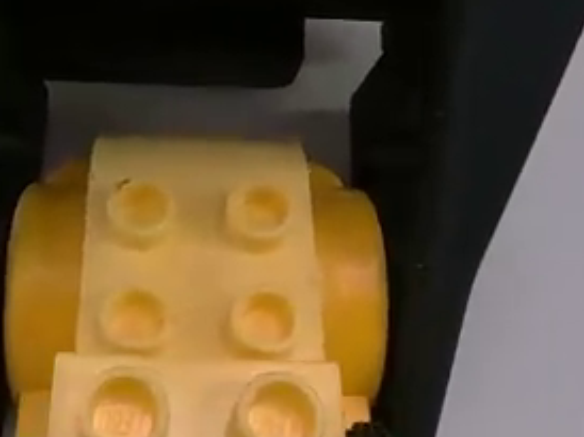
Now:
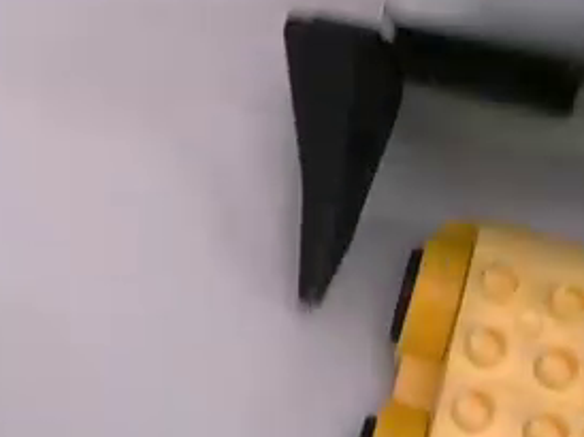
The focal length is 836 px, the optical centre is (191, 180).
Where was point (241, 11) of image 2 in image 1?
out of view
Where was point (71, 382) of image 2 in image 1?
out of view
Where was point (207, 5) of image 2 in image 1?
out of view
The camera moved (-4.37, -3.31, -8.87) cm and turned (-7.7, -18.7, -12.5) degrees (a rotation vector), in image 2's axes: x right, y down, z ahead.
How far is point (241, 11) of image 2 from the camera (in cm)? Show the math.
In image 1: out of view, so can't triangulate
Depth by eye ≈ 29.7 cm
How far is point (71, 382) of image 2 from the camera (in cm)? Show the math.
In image 1: out of view, so can't triangulate
Depth by eye ≈ 24.4 cm
